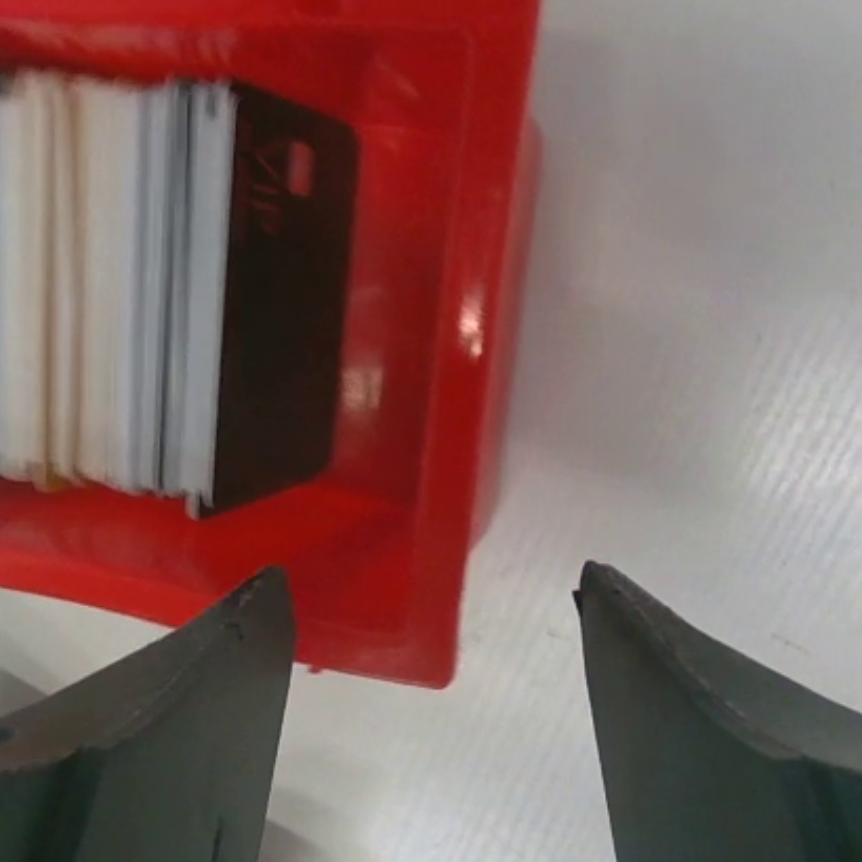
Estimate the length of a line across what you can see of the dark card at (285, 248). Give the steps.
True size ~ 8.7 cm
Edges: (269, 493), (296, 103)
Apparent size = sqrt((296 - 269)**2 + (493 - 103)**2) = 391 px
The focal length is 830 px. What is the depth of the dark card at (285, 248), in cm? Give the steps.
Distance = focal length * true size / apparent size = 830 * 8.7 / 391 = 18.5 cm
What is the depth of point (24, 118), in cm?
16.8
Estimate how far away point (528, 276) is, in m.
0.21
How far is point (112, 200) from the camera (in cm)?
16.7
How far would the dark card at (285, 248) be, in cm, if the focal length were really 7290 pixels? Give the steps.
Distance = focal length * true size / apparent size = 7290 * 8.7 / 391 = 162.2 cm
